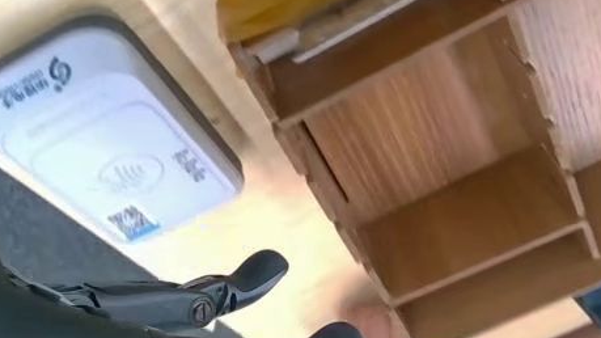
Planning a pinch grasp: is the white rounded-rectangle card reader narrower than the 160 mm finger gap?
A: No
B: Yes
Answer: B
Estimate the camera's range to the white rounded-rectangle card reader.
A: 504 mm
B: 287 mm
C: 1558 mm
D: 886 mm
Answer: B
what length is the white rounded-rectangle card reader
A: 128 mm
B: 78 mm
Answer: A
